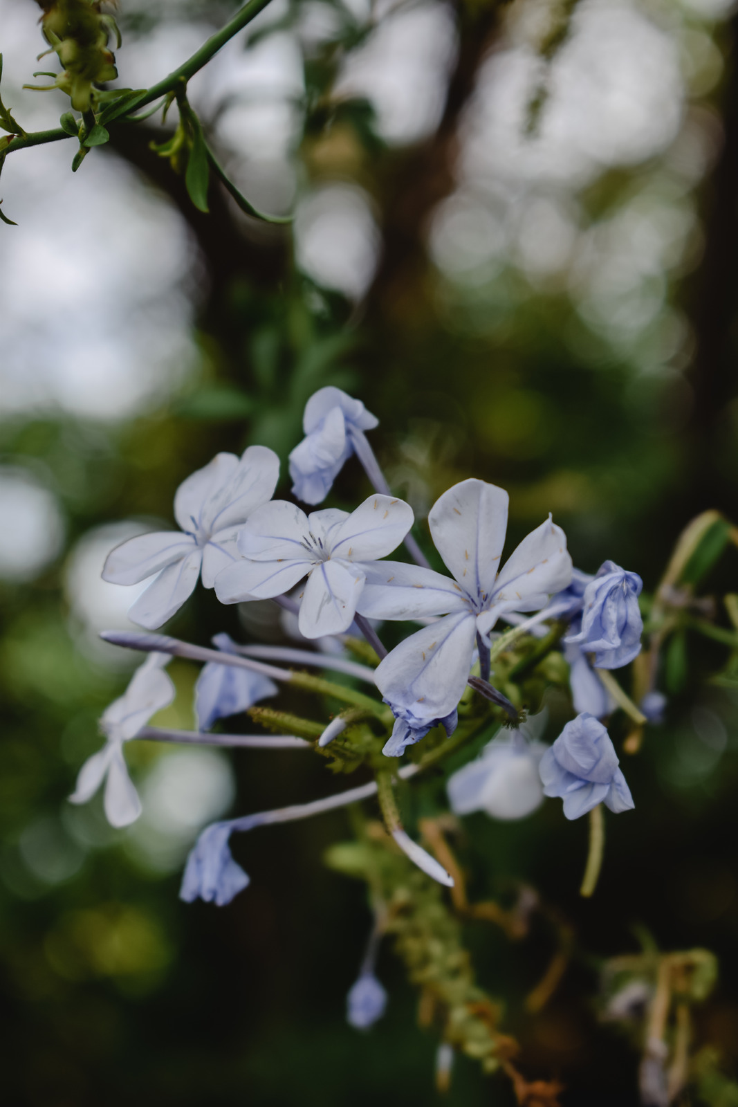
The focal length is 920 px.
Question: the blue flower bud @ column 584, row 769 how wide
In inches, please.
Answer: 0.4

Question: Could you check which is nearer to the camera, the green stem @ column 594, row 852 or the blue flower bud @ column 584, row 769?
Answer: blue flower bud

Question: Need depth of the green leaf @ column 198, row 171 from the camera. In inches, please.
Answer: 4.5

